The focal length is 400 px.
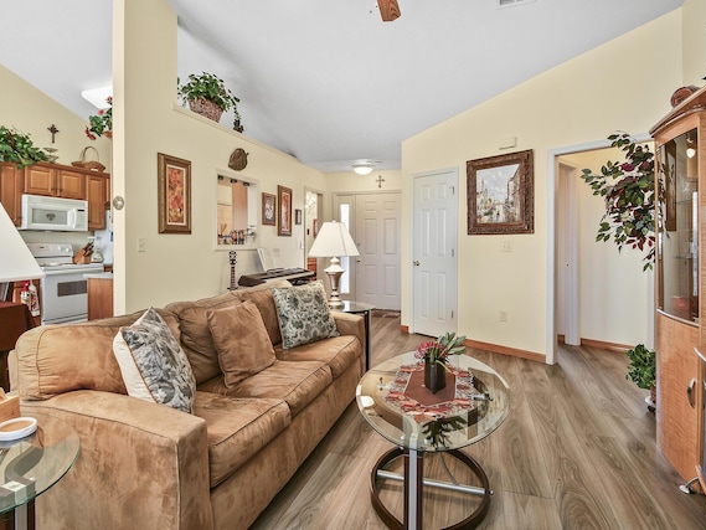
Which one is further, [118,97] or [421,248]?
[421,248]

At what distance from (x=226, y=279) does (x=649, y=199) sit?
3.81 m

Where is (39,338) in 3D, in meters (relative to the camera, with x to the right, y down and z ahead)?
(-1.17, 0.27, 1.49)

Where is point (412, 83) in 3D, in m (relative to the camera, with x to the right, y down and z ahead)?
(0.60, -1.81, 3.96)

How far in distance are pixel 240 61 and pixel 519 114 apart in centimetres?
282

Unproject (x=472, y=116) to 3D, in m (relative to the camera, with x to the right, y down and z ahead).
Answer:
(1.32, -1.65, 4.37)

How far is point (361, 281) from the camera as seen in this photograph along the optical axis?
6.99 m

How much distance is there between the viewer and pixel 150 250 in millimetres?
3222

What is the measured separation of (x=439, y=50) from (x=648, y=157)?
186 centimetres

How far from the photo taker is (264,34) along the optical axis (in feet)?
11.4

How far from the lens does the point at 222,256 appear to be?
4234 millimetres

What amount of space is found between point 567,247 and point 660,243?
229 cm

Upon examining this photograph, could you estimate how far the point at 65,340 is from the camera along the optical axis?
4.99 ft

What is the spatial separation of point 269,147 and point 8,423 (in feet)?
14.6

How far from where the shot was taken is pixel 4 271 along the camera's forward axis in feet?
3.40

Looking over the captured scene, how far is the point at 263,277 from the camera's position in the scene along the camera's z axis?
15.0 feet

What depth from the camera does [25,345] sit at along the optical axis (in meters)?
1.47

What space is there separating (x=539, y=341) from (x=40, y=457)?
387 cm

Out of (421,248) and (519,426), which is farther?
(421,248)

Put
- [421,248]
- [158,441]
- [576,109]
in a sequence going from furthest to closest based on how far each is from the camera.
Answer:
[421,248] > [576,109] > [158,441]

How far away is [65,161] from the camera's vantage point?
5391 millimetres

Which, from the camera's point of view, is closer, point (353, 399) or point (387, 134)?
point (353, 399)

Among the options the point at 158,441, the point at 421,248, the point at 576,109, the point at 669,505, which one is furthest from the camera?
the point at 421,248
